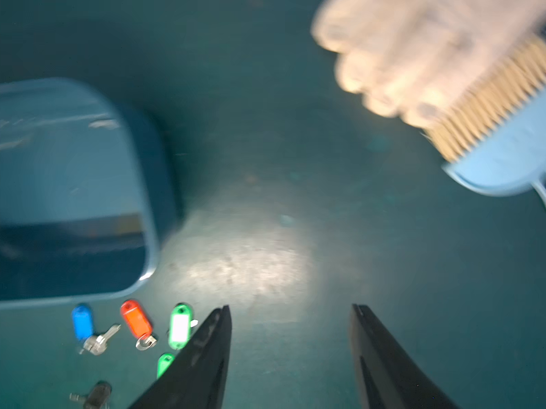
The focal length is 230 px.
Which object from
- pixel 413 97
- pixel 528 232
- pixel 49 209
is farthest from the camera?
pixel 49 209

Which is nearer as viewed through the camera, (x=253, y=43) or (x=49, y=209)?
(x=253, y=43)

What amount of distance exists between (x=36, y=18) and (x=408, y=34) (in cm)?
33.5

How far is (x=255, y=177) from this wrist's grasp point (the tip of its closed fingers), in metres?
0.16

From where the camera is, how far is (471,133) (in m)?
0.20

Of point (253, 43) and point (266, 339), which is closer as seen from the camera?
point (253, 43)

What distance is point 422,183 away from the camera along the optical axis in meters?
0.22

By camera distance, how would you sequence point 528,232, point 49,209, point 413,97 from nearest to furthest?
point 413,97
point 528,232
point 49,209

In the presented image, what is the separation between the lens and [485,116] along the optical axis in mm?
193

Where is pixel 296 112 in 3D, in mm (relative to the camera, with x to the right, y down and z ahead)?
(23, -82, 215)

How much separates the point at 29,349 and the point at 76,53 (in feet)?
1.16

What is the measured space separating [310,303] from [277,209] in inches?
4.42

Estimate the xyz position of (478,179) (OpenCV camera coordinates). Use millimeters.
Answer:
(196, -22, 209)

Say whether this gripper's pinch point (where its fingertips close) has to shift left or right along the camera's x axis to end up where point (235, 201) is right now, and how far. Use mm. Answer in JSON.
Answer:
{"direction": "left", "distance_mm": 48}

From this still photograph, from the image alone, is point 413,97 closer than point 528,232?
Yes

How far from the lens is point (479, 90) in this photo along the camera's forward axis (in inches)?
7.43

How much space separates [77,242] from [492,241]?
451 millimetres

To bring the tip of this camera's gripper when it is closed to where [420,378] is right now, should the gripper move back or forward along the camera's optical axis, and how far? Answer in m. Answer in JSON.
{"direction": "back", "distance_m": 0.035}

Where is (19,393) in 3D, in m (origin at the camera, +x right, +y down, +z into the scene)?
(-0.353, 0.246, 0.347)

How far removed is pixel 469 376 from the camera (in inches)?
10.79

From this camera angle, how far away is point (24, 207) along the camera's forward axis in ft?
0.88

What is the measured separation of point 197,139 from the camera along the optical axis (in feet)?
0.75

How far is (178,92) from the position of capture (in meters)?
0.22

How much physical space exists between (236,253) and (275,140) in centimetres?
12.3

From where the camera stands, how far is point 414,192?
22.4cm

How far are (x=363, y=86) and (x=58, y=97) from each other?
28.9cm

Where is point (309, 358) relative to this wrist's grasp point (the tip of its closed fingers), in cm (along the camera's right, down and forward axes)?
(3.6, 12.9, 19.2)
